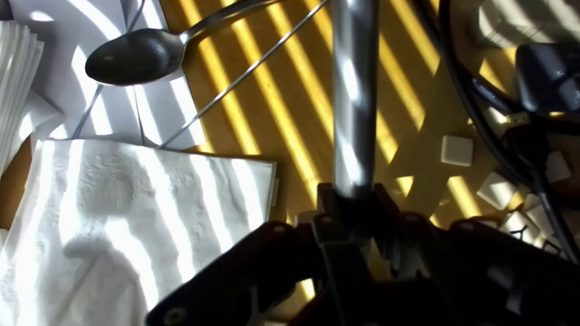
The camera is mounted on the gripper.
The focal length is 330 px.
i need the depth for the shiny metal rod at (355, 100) It's 13.0 cm away.
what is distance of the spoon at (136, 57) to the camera Roughly 22.6 cm.
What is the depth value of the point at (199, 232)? I'd estimate 21.0 cm.
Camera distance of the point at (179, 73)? 23.7 cm or so.
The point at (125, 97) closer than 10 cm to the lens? nope
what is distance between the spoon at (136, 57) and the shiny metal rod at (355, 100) roughly 16.9 cm
